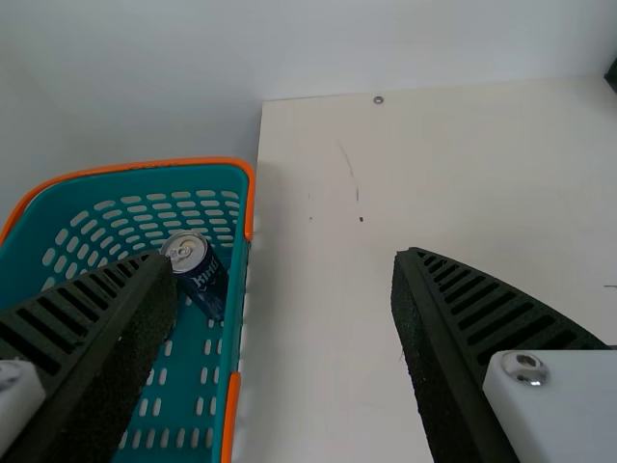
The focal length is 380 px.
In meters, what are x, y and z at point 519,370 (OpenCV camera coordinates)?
(0.037, 0.026, 0.066)

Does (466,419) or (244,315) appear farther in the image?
(244,315)

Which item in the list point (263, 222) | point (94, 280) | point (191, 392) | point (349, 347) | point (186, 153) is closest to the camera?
point (94, 280)

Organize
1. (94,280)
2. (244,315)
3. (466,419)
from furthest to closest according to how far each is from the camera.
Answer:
(244,315) → (94,280) → (466,419)

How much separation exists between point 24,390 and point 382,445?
0.310m

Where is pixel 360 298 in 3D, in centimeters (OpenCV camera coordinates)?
(5.2, 7.3, 38.0)

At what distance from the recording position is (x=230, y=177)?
1.454 ft

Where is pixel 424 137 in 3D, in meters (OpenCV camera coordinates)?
(0.152, -0.116, 0.491)

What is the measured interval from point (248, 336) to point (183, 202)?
0.216 metres

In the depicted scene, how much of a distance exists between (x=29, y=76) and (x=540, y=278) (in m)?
0.686

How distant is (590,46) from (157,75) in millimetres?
586

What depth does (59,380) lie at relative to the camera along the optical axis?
6.9 cm

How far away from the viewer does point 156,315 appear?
0.105 metres

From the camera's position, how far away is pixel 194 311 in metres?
0.542

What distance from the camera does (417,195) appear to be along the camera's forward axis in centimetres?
44.2

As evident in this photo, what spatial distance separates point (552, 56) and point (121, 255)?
2.176ft

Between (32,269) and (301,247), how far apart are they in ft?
0.973

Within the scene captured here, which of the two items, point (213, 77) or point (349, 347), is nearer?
point (349, 347)

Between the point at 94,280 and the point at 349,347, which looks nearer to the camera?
the point at 94,280

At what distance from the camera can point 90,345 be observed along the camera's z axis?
78 mm

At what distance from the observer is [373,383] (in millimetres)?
335

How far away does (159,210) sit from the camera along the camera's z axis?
51.0cm

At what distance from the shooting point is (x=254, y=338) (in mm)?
368
